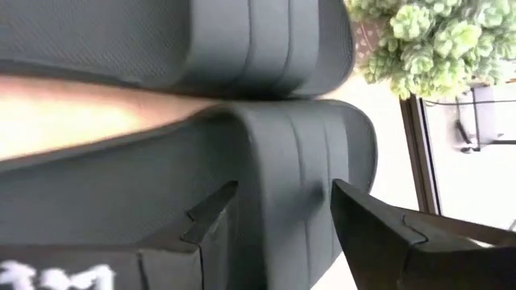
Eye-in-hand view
### How far is the black slide at (121, 196) from me, looking through this camera?
about 91 mm

### Does reaching the black slide at (121, 196) mean moving the hand left or right?
left

